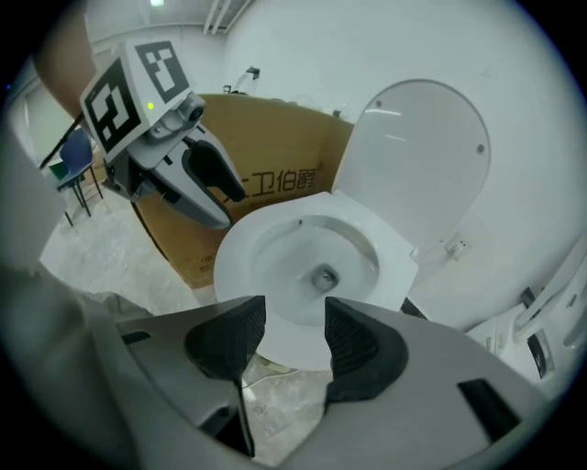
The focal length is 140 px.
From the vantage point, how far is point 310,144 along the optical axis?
0.41 m

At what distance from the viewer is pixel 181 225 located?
1.091ft

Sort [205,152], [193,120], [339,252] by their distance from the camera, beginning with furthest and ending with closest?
[339,252], [205,152], [193,120]

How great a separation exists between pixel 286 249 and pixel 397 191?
1.159 feet

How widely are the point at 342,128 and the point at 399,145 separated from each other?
0.792ft

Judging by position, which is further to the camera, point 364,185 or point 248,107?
point 364,185

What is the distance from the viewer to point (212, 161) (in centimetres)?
16.1

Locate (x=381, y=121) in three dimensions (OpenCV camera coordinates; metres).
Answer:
(0.233, -0.296, 0.278)

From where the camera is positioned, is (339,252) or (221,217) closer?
(221,217)

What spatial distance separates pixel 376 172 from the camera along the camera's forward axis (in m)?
0.34

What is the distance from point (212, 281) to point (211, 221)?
553 millimetres

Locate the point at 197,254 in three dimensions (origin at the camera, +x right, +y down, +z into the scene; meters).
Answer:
(-0.341, 0.081, 0.429)

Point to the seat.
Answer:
(243, 253)

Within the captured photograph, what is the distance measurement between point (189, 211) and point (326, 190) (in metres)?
0.58

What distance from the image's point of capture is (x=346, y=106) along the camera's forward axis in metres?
0.48

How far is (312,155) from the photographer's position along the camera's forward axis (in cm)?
44.4

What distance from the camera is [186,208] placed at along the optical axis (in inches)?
4.57

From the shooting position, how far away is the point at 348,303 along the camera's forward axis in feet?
0.26
